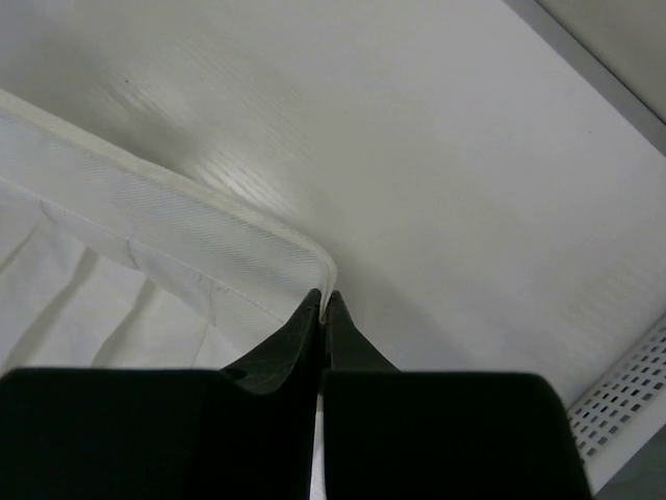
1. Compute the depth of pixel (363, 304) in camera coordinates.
33.5 centimeters
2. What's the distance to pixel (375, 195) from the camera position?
33.2 centimeters
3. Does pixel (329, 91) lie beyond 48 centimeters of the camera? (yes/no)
no
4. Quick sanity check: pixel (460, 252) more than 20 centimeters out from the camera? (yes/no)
yes
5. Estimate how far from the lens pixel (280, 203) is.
32.9 centimeters
